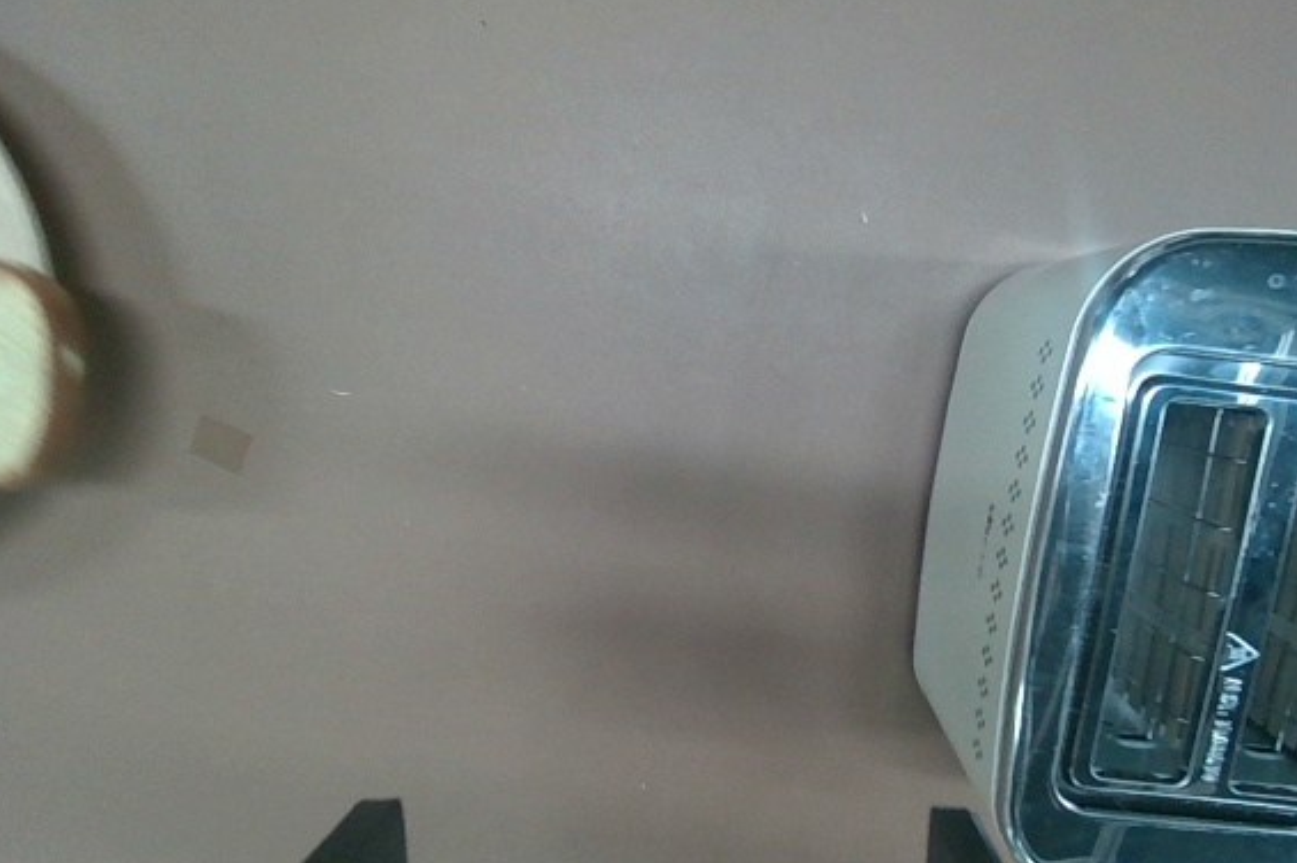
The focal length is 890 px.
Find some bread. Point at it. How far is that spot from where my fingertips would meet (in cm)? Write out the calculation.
Where the fingertips would meet: pixel (675, 827), depth ≈ 16.4 cm
Bread: pixel (35, 317), depth ≈ 42.0 cm
Ahead = object depth − fingertip depth = 42.0 − 16.4 = 25.6 cm
Right of the fingertips ≈ -32.3 cm
Down from the fingertips ≈ -14.9 cm
Straight-line distance = √(ahead² + right² + down²) = √(25.6² + (-32.3)² + (-14.9)²) = 43.8 cm
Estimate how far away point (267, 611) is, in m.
0.500
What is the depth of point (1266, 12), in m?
0.444
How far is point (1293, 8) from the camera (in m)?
0.444
